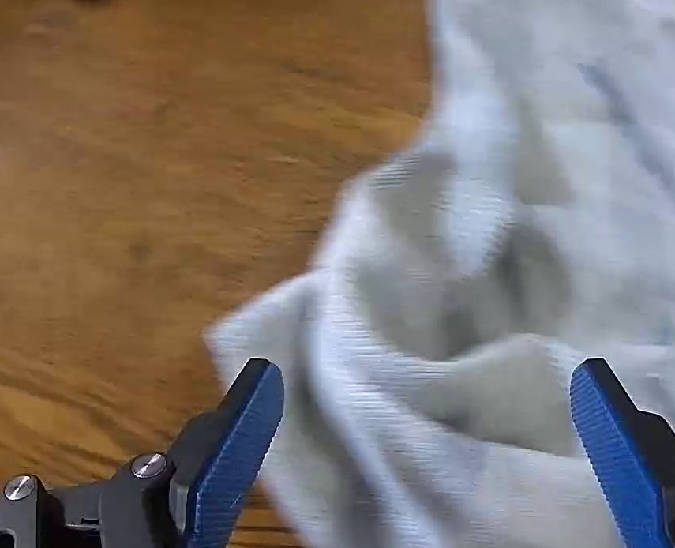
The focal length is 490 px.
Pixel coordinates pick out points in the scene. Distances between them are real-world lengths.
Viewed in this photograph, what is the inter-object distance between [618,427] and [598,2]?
355mm

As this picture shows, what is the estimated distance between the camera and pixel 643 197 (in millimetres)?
238

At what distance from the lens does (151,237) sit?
0.666 feet

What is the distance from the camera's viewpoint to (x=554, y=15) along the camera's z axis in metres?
0.279

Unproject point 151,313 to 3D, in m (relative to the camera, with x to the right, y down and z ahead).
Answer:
(-0.077, 0.017, 0.192)

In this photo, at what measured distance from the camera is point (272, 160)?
8.84 inches

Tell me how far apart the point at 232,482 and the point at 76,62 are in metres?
0.236

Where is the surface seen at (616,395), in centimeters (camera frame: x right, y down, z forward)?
(5.9, 2.8, 9.0)

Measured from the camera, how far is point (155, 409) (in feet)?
0.579

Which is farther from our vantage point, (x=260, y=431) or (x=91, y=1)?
(x=91, y=1)

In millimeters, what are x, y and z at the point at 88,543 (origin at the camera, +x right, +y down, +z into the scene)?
(-48, 49, 70)

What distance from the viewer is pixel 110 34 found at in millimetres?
229

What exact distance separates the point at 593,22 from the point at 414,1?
0.458ft

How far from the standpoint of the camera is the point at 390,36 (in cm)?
25.7

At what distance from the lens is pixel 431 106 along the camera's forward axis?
0.245m

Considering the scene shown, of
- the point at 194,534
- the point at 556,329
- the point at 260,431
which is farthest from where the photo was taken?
the point at 556,329

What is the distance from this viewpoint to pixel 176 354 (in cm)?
18.8

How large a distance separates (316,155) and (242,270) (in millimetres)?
66

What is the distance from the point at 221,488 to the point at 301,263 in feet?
0.441

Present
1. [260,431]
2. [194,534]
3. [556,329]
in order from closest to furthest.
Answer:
[194,534] → [260,431] → [556,329]

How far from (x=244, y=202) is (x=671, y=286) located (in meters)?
0.226

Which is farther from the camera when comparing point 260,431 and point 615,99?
point 615,99

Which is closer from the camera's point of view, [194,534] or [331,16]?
[194,534]
